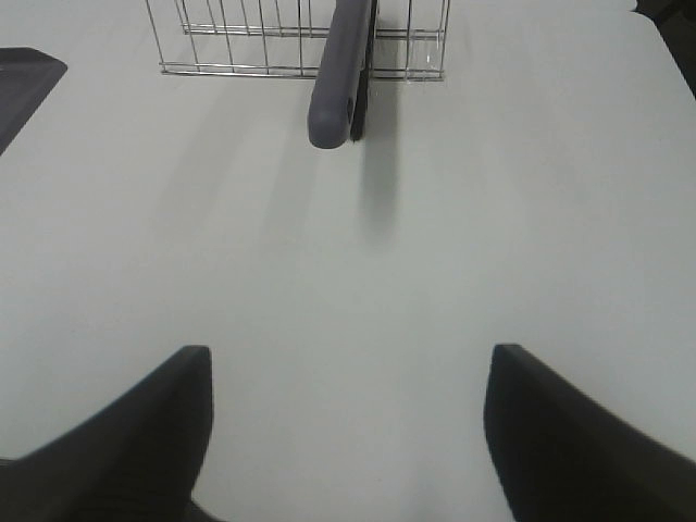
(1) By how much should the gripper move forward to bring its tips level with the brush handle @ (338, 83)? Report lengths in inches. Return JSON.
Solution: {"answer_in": 10.8}
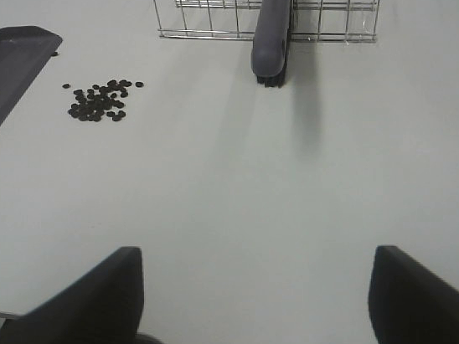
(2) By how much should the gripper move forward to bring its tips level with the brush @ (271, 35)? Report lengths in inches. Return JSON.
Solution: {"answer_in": 10.6}
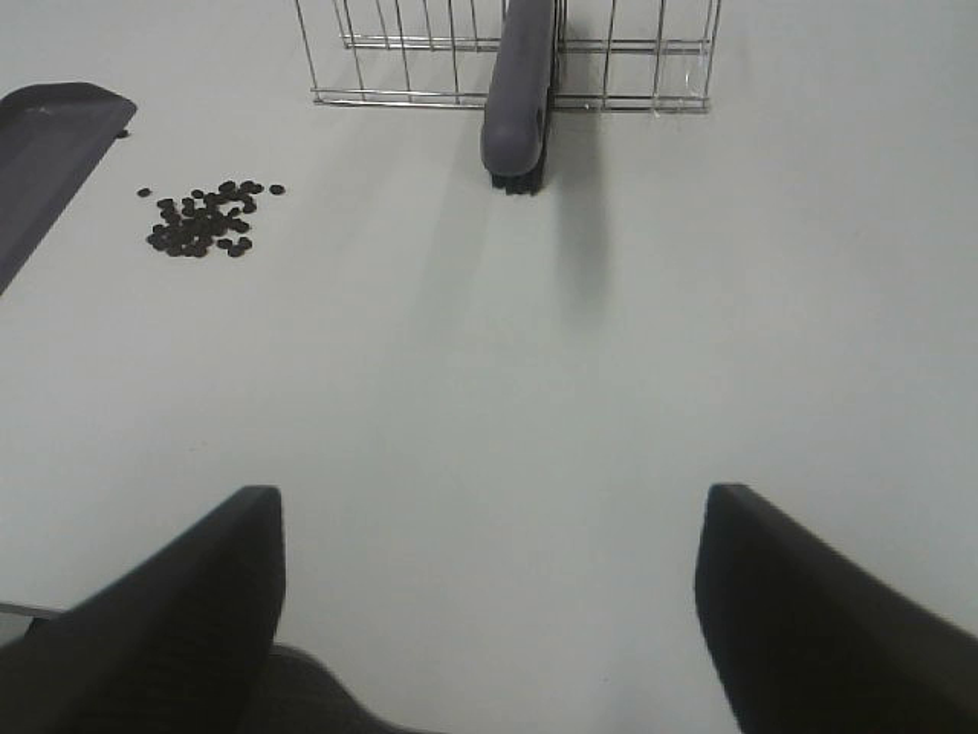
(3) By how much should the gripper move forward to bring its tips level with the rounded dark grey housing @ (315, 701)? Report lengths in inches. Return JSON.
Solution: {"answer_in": 5.8}
